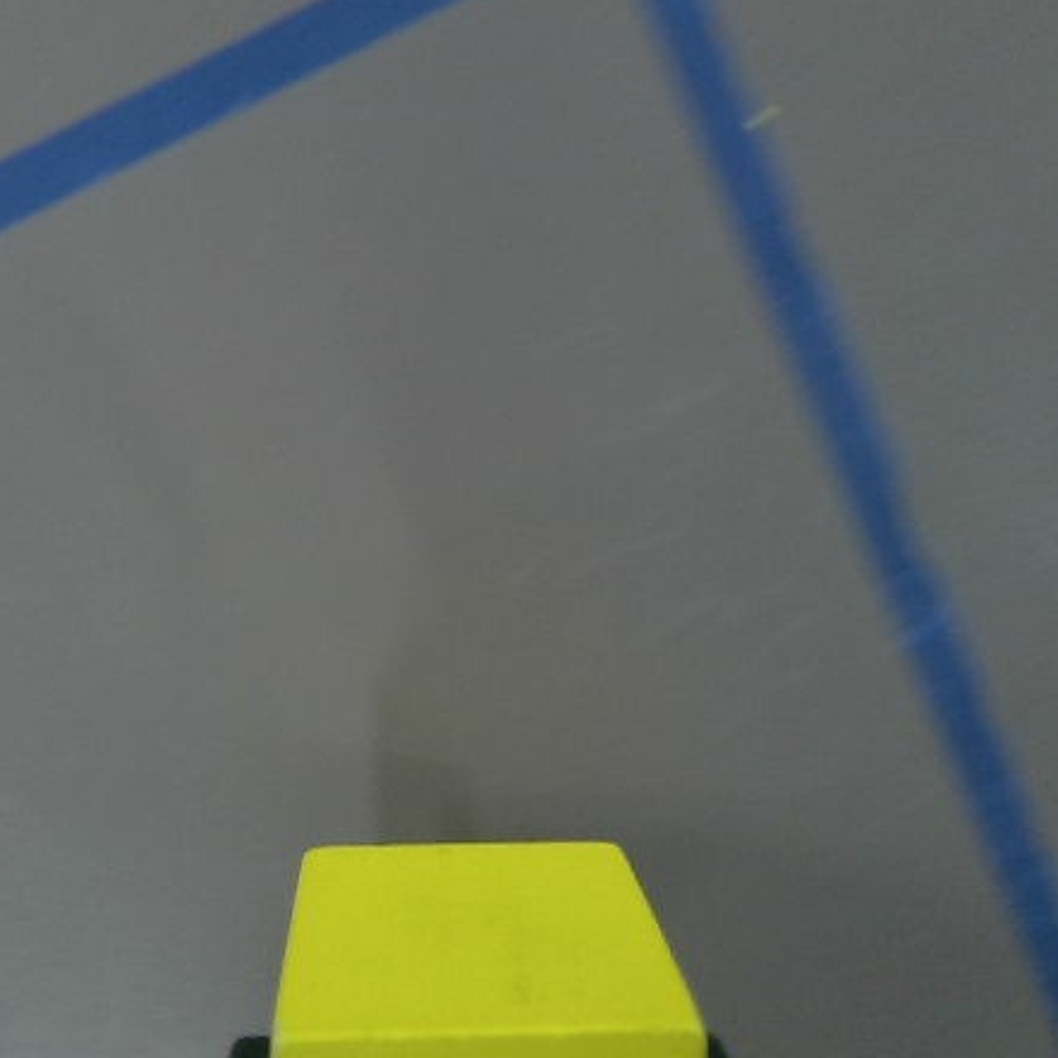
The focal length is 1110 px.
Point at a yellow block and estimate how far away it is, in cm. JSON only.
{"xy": [463, 949], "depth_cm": 13.9}
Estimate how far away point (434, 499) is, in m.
0.182
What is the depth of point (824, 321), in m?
0.182
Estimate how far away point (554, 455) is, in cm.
18.2
